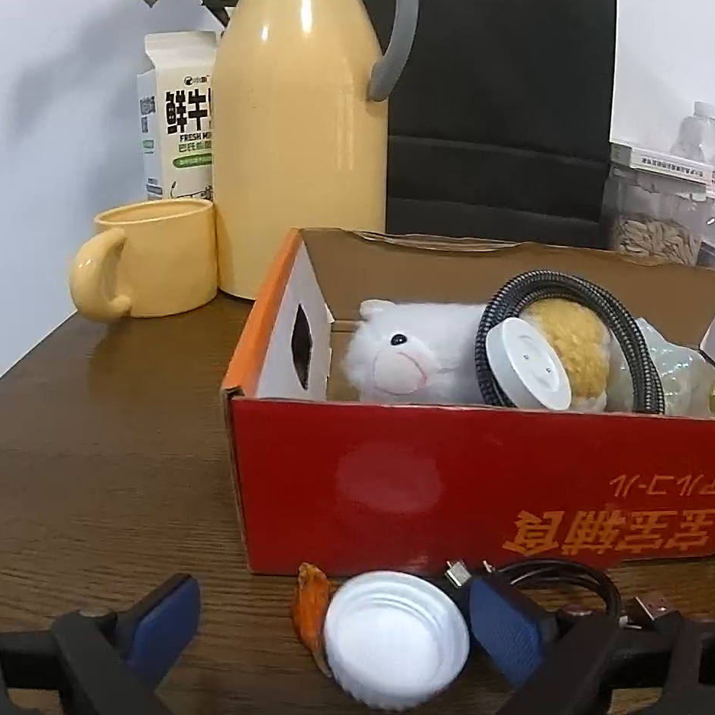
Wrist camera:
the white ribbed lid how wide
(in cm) 4.0
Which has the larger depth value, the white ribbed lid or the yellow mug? yellow mug
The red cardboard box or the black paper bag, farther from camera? black paper bag
